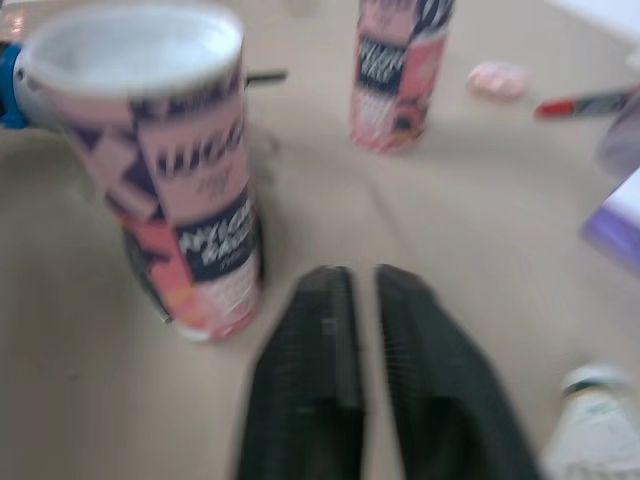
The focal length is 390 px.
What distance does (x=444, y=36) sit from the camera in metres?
0.24

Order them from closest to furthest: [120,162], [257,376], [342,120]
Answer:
[257,376] < [120,162] < [342,120]

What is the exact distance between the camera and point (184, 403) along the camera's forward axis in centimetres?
17.2

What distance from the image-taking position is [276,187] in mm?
265

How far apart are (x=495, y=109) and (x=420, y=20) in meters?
0.15

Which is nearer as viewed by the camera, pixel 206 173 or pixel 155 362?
pixel 206 173

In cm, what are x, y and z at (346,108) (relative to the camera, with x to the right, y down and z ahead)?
(2.1, -11.2, 32.9)

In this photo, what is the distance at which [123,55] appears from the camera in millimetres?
128

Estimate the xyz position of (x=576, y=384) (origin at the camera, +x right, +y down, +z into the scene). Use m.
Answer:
(0.118, 0.066, 0.180)

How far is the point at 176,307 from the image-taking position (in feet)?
0.58

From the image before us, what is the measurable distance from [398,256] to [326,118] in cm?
14.5

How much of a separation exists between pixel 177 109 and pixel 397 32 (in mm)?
172

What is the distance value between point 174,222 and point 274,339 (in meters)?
0.08

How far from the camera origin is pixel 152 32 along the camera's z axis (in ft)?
0.44

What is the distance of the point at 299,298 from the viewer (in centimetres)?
7.8

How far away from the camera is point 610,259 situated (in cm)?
23.4

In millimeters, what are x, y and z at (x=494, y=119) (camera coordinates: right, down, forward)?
(144, -102, 328)

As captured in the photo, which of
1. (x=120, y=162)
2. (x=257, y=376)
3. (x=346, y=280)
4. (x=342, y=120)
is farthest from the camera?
(x=342, y=120)

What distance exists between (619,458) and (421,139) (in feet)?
0.74

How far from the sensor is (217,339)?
19.2 cm

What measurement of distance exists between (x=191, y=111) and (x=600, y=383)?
20.7cm

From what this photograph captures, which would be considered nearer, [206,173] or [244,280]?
[206,173]

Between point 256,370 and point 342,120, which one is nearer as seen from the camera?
point 256,370
